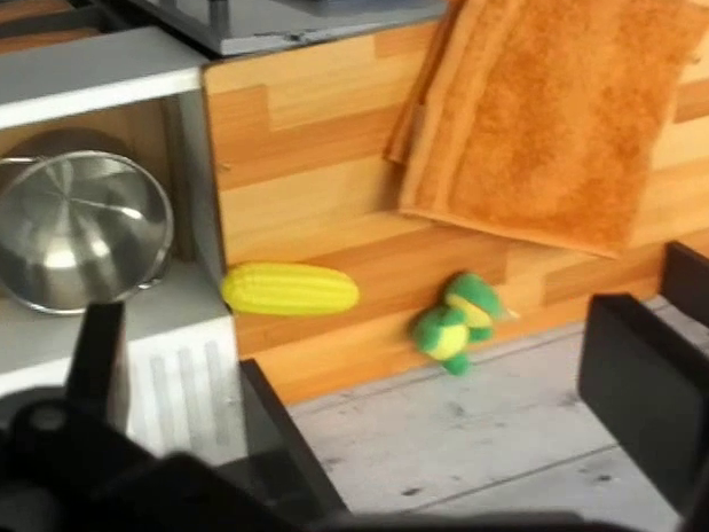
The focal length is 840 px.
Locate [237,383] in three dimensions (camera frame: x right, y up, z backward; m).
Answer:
(-0.078, -0.078, -0.558)

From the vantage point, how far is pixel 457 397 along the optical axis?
0.60 metres

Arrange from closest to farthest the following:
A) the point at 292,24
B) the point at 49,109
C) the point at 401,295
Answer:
the point at 49,109
the point at 292,24
the point at 401,295

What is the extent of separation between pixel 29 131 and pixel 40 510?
0.46 meters

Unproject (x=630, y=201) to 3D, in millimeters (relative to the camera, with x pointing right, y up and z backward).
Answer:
(181, 44, -600)

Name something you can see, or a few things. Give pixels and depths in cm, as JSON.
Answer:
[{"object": "yellow corn", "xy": [291, 287], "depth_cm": 52.3}, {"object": "green toy", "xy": [457, 323], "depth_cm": 58.5}, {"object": "counter", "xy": [315, 218], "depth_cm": 53.2}]

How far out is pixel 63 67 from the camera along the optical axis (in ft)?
1.64

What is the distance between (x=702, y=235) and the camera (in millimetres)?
683

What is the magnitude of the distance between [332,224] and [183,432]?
0.560ft

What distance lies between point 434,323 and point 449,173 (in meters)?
0.11

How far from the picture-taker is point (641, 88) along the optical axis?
577 mm

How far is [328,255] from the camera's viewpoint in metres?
0.55

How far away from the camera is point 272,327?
0.55 metres

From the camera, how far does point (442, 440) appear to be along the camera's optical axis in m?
0.56

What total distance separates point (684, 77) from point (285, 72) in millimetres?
289

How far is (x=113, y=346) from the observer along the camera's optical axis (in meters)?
0.13

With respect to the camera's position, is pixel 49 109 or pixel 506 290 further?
pixel 506 290

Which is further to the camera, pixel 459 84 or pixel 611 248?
pixel 611 248
